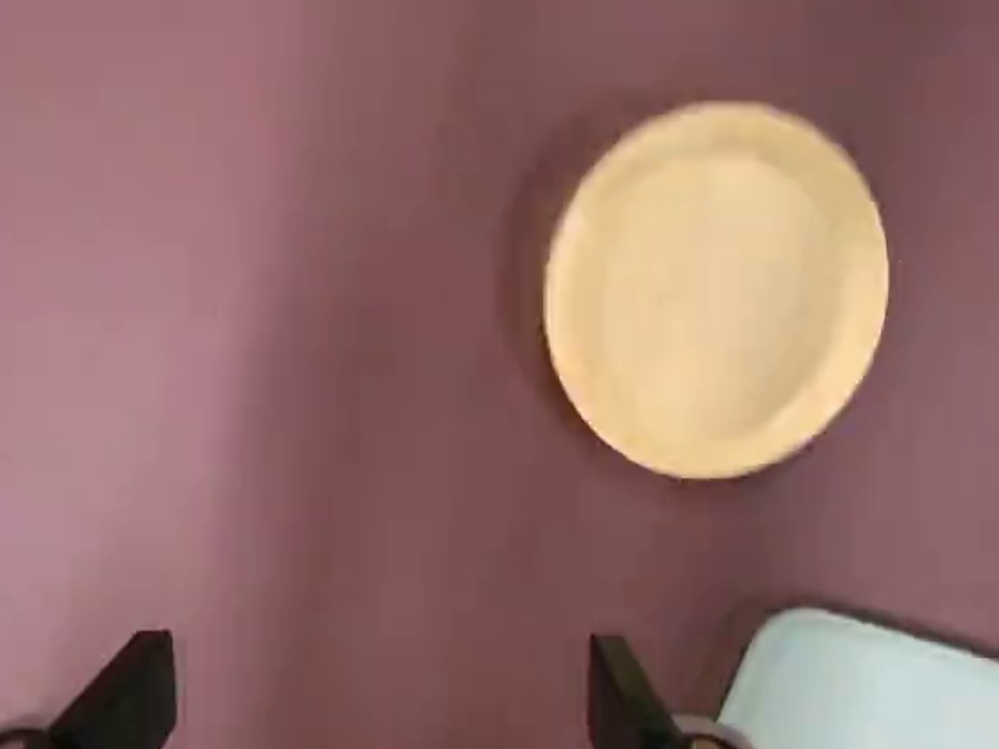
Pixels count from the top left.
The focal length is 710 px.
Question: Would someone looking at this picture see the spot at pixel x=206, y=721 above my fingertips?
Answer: no

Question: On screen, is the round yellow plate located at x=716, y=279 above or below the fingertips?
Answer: above

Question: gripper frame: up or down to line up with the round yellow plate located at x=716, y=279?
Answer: up

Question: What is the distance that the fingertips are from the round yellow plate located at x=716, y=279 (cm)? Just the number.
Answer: 29.8

